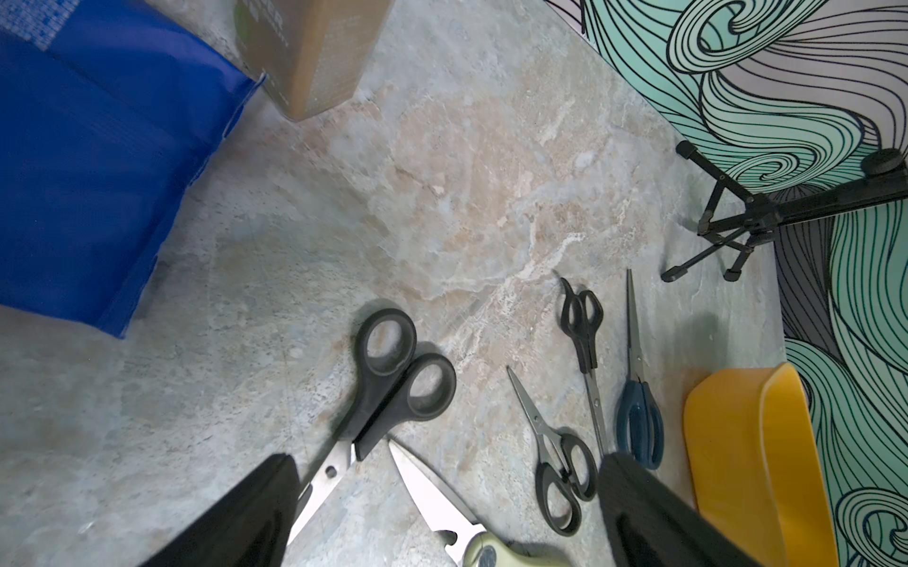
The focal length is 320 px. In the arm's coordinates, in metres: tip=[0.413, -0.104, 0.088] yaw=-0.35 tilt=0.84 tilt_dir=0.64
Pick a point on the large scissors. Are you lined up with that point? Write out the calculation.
Large scissors: pixel (386, 404)
Spot straight below the gripper: (370, 426)
Offset right in the picture ≈ 0.008 m
Offset up in the picture ≈ 0.009 m
Picture right, in the arm's axes = (cos(yaw), sin(yaw)) = (cos(-0.35), sin(-0.35)) = (0.939, -0.343)
Picture up, in the arm's axes = (-sin(yaw), cos(yaw)) = (0.343, 0.939)
Move = offset right * picture right + offset up * picture up = 0.008 * (0.939, -0.343) + 0.009 * (0.343, 0.939) = (0.011, 0.006) m
New position = tip + move = (0.413, -0.104) + (0.011, 0.006) = (0.424, -0.098) m
Distance to move = sqrt(0.011^2 + 0.006^2) = 0.013 m
Lined up (within 0.02 m)? 0.013 < 0.02, so yes
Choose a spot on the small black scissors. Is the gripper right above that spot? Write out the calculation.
Small black scissors: pixel (556, 471)
Spot straight below the gripper: (370, 426)
Offset right in the picture ≈ 0.141 m
Offset up in the picture ≈ -0.043 m
Picture right, in the arm's axes = (cos(yaw), sin(yaw)) = (cos(-0.35), sin(-0.35)) = (0.939, -0.343)
Picture up, in the arm's axes = (-sin(yaw), cos(yaw)) = (0.343, 0.939)
Move = offset right * picture right + offset up * picture up = 0.141 * (0.939, -0.343) + (-0.043) * (0.343, 0.939) = (0.118, -0.089) m
New position = tip + move = (0.413, -0.104) + (0.118, -0.089) = (0.531, -0.193) m
Distance to move = sqrt(0.118^2 + (-0.089)^2) = 0.148 m
Lined up (within 0.02 m)? 0.148 >= 0.02, so no
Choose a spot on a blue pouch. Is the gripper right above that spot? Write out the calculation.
Blue pouch: pixel (121, 99)
Spot straight below the gripper: (370, 426)
Offset right in the picture ≈ -0.100 m
Offset up in the picture ≈ 0.114 m
Picture right, in the arm's axes = (cos(yaw), sin(yaw)) = (cos(-0.35), sin(-0.35)) = (0.939, -0.343)
Picture up, in the arm's axes = (-sin(yaw), cos(yaw)) = (0.343, 0.939)
Move = offset right * picture right + offset up * picture up = -0.100 * (0.939, -0.343) + 0.114 * (0.343, 0.939) = (-0.055, 0.141) m
New position = tip + move = (0.413, -0.104) + (-0.055, 0.141) = (0.358, 0.037) m
Distance to move = sqrt((-0.055)^2 + 0.141^2) = 0.151 m
Lined up (within 0.02 m)? 0.151 >= 0.02, so no
